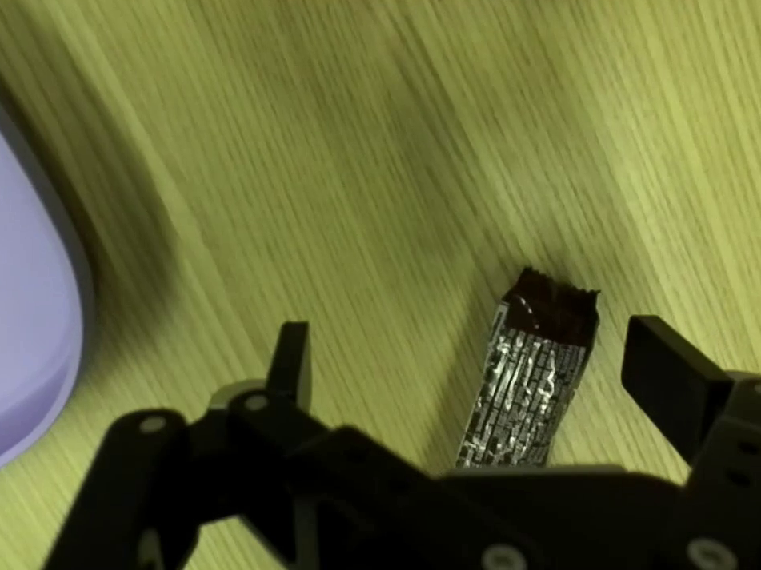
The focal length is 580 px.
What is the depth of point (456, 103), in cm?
19.0
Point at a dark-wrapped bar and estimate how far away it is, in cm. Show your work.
Location: (531, 386)
Edges: (484, 365), (574, 390)
Apparent size = √((574 - 484)² + (390 - 365)²) = 93 px
Actual size ≈ 2.9 cm
Depth = focal length · actual size / apparent size = 580 · 2.9 / 93 = 18.1 cm
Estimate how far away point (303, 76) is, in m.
0.192
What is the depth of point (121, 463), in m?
0.095
